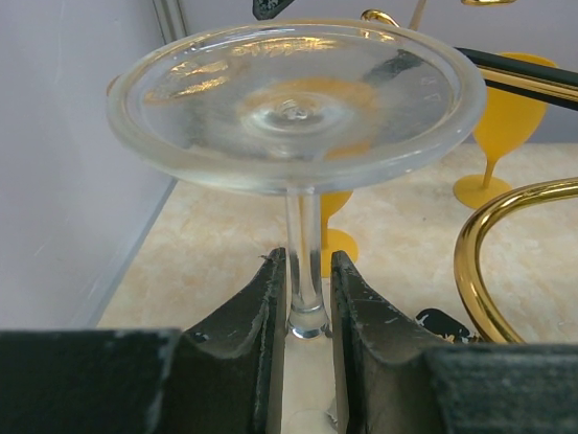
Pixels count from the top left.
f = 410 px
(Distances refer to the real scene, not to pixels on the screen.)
As the crow flies, pixel [56, 299] to pixel [402, 306] is 34.2 centimeters.
From the lens, pixel [402, 306] is about 40.1 centimeters away.
Pixel [346, 65] and pixel [194, 274] sit about 36.0 centimeters from each other.
Of the two, pixel [190, 17] and pixel [56, 299], the farther is pixel [190, 17].
Pixel [563, 50] and pixel [190, 17] sit about 53.7 centimeters from each other.
Pixel [346, 65] lies at roughly 15.0 centimeters from the camera.
